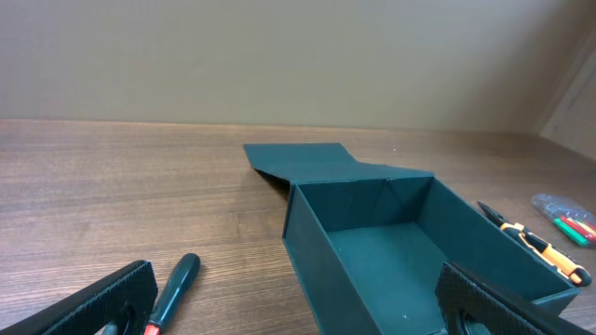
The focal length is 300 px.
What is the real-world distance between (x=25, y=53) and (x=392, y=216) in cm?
60.1

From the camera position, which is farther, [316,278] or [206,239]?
[206,239]

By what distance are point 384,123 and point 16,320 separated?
70.1cm

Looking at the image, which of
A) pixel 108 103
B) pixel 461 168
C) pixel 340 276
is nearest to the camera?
pixel 340 276

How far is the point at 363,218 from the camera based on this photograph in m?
0.383

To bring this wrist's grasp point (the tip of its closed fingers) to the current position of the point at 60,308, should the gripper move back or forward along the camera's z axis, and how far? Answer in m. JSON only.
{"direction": "back", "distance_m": 0.032}

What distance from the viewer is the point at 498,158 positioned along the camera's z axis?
69.4 centimetres

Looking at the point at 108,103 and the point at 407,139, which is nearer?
the point at 108,103

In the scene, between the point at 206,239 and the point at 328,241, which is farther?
the point at 206,239

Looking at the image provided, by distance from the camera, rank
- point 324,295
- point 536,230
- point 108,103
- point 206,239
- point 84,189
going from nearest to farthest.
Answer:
point 324,295, point 206,239, point 84,189, point 536,230, point 108,103

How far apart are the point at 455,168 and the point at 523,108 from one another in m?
0.442

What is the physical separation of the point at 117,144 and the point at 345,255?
39.3 cm

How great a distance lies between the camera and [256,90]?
60.3 centimetres

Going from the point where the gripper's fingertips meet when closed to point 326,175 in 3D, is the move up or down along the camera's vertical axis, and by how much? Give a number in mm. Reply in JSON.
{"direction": "up", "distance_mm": 25}

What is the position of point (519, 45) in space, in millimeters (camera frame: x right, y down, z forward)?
(540, -301, 730)

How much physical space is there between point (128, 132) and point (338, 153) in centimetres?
37.9

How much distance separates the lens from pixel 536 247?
0.407m

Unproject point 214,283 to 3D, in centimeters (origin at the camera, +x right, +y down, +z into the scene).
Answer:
(-8.1, 11.2, 29.2)

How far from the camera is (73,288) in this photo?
0.265m

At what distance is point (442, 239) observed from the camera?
381mm

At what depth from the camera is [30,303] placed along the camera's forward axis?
9.73 inches

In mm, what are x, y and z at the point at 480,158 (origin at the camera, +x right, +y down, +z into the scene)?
(412, -21, 676)

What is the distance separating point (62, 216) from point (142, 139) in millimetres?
206

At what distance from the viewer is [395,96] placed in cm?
70.6

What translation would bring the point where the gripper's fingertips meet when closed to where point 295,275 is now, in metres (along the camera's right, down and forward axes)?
(-0.002, 0.079, 0.221)

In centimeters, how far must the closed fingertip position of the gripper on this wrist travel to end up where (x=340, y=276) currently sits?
15.5

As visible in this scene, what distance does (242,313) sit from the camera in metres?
0.271
